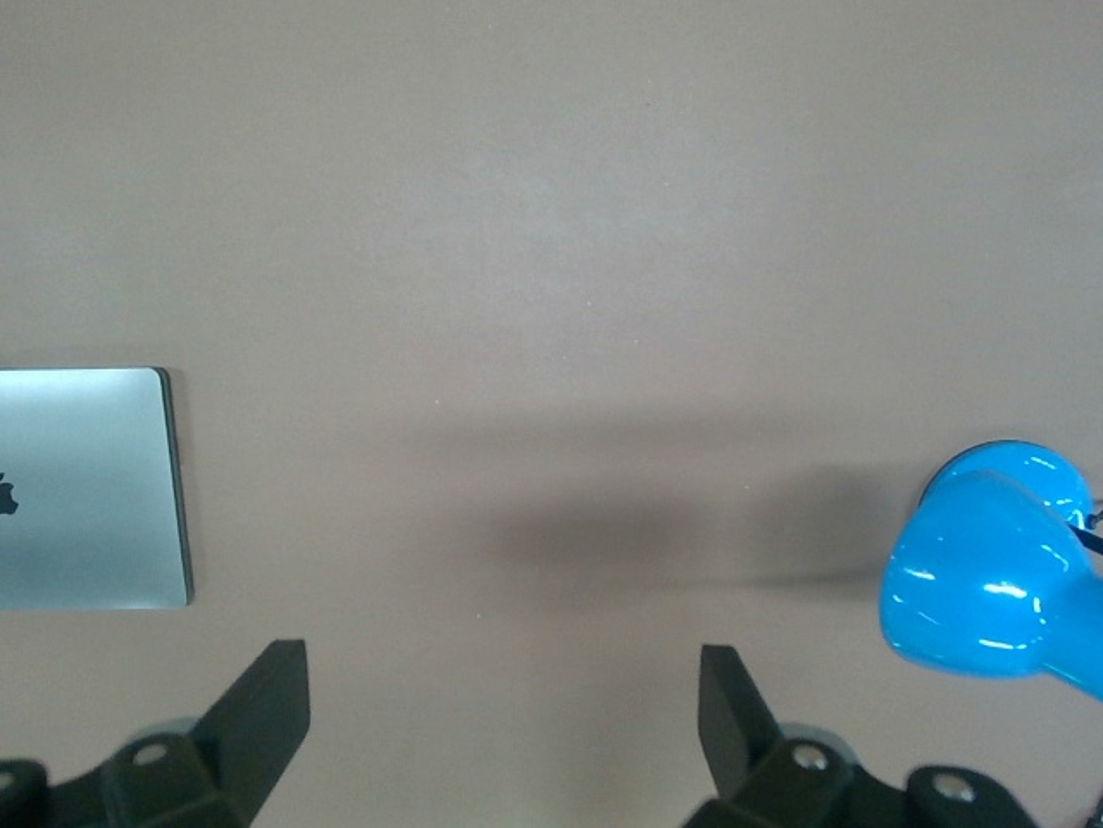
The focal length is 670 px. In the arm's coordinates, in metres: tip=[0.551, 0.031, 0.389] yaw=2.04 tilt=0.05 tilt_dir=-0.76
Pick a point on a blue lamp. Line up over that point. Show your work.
Blue lamp: at (990, 587)
Where the gripper would land: (559, 425)
Offset right in the image ≈ 0.219 m
Offset up in the image ≈ -0.050 m
Image right, in the arm's axes = (cos(yaw), sin(yaw)) = (cos(2.04), sin(2.04)) = (-0.452, 0.892)
Image up, in the arm's axes = (-sin(yaw), cos(yaw)) = (-0.892, -0.452)
Move = offset right * image right + offset up * image up = 0.219 * (-0.452, 0.892) + (-0.050) * (-0.892, -0.452) = (-0.054, 0.218) m
New position = tip + move = (0.551, 0.031) + (-0.054, 0.218) = (0.497, 0.249) m
Length of the move = sqrt((-0.054)^2 + 0.218^2) = 0.225 m
Lined up before the move (within 0.02 m)? 0.225 >= 0.02, so no
